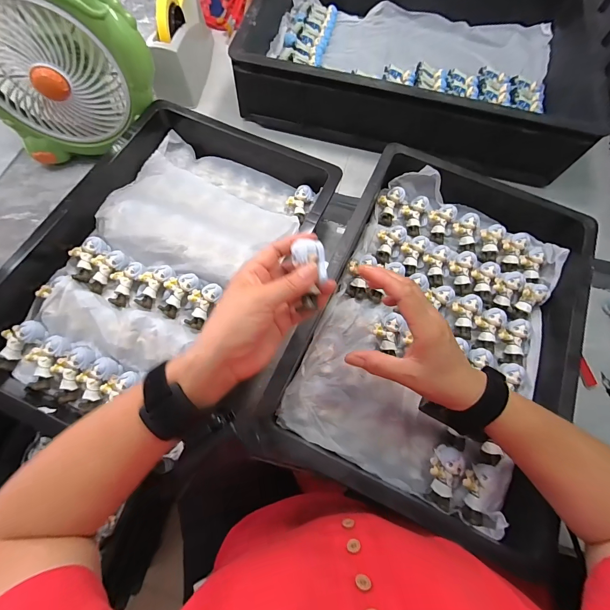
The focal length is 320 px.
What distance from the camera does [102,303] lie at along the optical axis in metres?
0.394

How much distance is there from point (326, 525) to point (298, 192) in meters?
0.415

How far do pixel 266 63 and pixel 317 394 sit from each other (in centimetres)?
49.8

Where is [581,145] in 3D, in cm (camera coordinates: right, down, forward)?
(41.2, -23.9, 47.2)

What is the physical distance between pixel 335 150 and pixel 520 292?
0.390 metres

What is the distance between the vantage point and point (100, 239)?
420 millimetres

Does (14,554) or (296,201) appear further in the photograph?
(296,201)

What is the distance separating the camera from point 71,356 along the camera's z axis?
0.370 metres

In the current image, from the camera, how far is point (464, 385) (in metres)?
0.284

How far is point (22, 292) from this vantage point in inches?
15.62

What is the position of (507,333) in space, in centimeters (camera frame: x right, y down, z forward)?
(26.4, 3.7, 41.8)

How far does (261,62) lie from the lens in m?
0.482

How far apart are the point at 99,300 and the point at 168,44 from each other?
42.7 cm

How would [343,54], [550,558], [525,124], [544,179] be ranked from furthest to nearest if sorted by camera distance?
1. [343,54]
2. [544,179]
3. [525,124]
4. [550,558]

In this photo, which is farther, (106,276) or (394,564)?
(106,276)

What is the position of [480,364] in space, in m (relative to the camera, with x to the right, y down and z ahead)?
(0.218, 0.073, 0.397)

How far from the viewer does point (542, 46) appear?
24.58 inches

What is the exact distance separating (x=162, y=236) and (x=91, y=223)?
0.352 ft

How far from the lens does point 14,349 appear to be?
0.377 meters

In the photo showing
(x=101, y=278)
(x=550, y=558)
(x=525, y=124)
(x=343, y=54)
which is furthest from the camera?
(x=343, y=54)

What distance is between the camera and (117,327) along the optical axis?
38.6 cm

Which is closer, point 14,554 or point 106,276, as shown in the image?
point 14,554

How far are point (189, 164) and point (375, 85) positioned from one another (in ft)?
1.029
